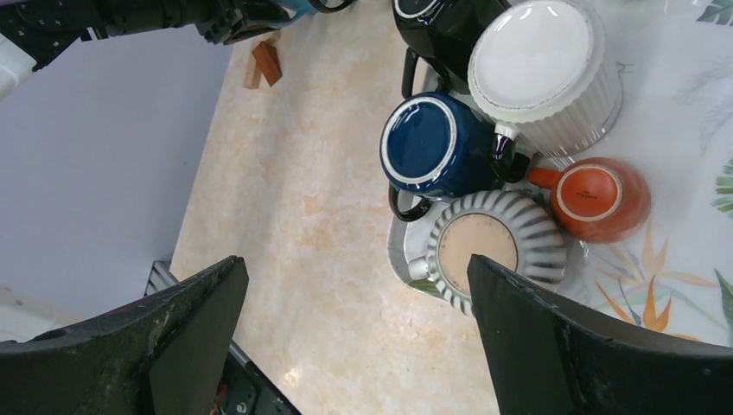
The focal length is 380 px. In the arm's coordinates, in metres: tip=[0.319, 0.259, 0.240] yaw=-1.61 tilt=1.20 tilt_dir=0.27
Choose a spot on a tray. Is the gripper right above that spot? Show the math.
Tray: at (653, 278)
Spot straight below the gripper: (518, 281)
Gap right in the image ≈ 0.094 m
Gap up in the image ≈ 0.000 m
Image right, in the arm's axes = (cos(yaw), sin(yaw)) = (cos(-1.61), sin(-1.61)) = (-0.039, -0.999)
Image up, in the arm's axes = (-sin(yaw), cos(yaw)) = (0.999, -0.039)
Move = gap right × image right + gap up × image up = 0.094 × (-0.039, -0.999) + 0.000 × (0.999, -0.039) = (-0.004, -0.094) m
Goal = tip + move = (0.319, 0.259) + (-0.004, -0.094) = (0.315, 0.165) m
Length of the move = √((-0.004)² + (-0.094)²) = 0.094 m
Lined up (within 0.02 m)? 0.094 ≥ 0.02, so no
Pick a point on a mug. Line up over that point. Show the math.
Mug: at (599, 196)
Spot straight below the gripper: (518, 281)
Gap right in the image ≈ 0.073 m
Gap up in the image ≈ 0.050 m
Image right, in the arm's axes = (cos(yaw), sin(yaw)) = (cos(-1.61), sin(-1.61)) = (-0.039, -0.999)
Image up, in the arm's axes = (-sin(yaw), cos(yaw)) = (0.999, -0.039)
Move = gap right × image right + gap up × image up = 0.073 × (-0.039, -0.999) + 0.050 × (0.999, -0.039) = (0.047, -0.075) m
Goal = tip + move = (0.319, 0.259) + (0.047, -0.075) = (0.366, 0.184) m
Length of the move = √(0.047² + (-0.075)²) = 0.089 m
Lined up before moving (within 0.02 m)? 0.089 ≥ 0.02, so no
